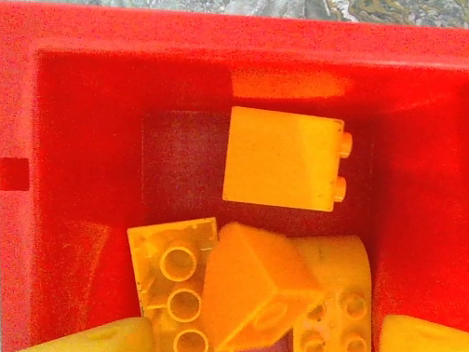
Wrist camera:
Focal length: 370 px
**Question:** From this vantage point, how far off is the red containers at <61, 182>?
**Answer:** About 0.086 m from the camera.

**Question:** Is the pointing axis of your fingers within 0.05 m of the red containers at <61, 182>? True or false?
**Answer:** False

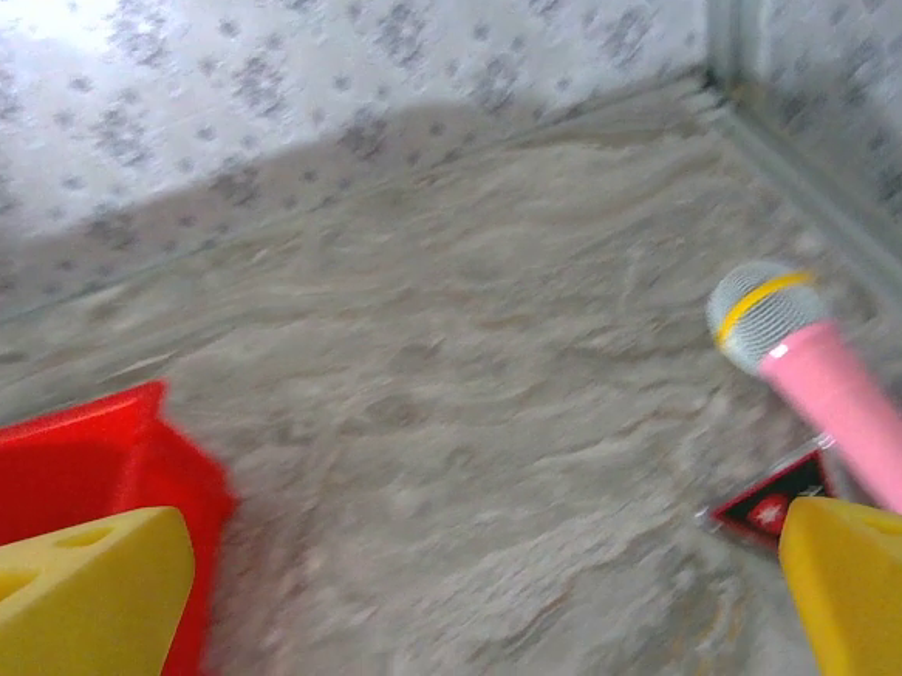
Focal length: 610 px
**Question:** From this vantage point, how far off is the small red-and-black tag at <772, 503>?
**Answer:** About 0.250 m from the camera.

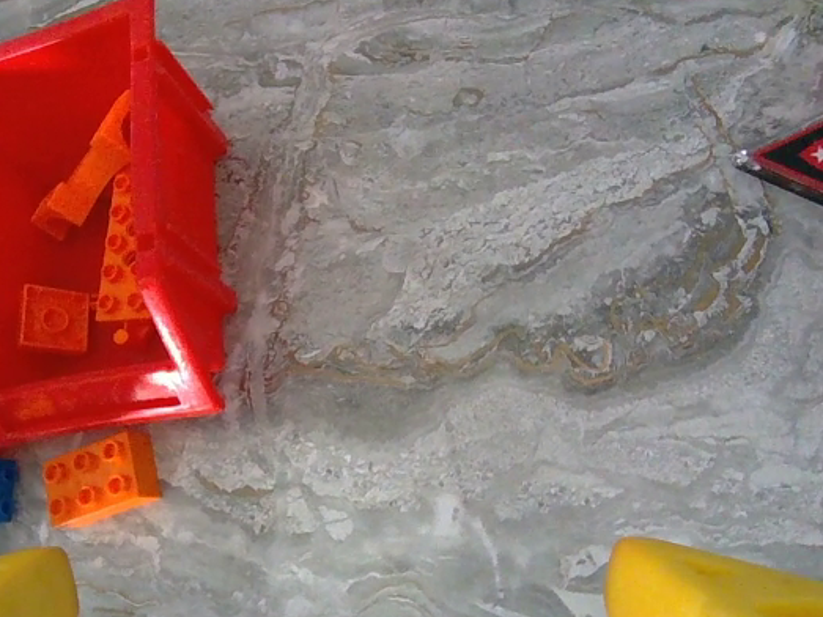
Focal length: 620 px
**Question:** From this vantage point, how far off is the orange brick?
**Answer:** About 0.278 m from the camera.

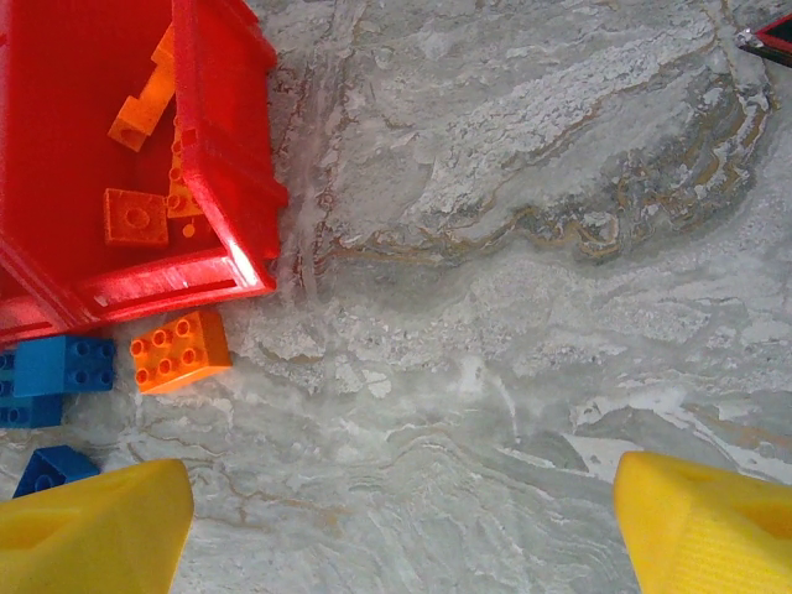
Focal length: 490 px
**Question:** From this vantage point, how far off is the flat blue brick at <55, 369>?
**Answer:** About 0.266 m from the camera.

